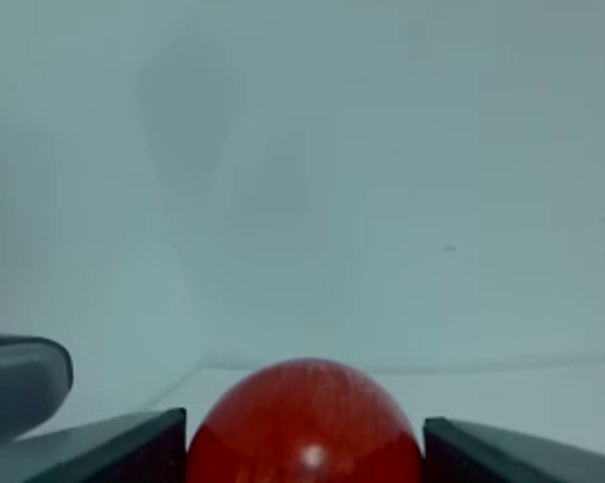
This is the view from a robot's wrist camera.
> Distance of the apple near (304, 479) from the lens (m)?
about 0.062 m
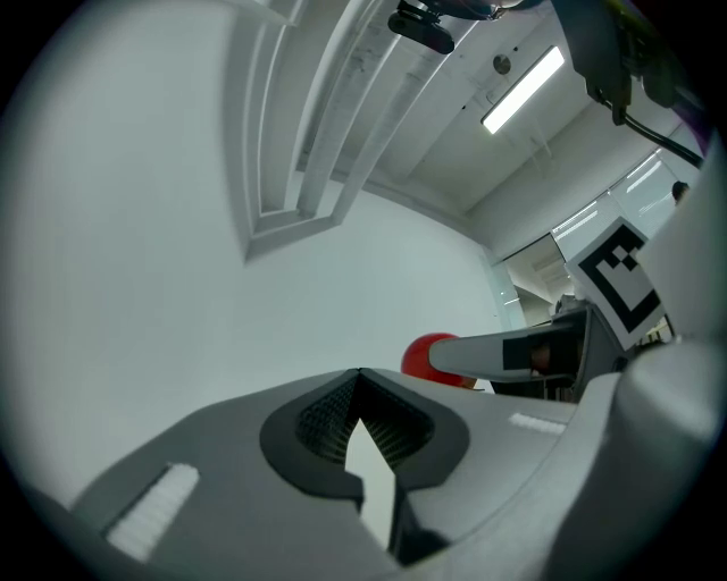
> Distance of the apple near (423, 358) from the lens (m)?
about 0.155 m
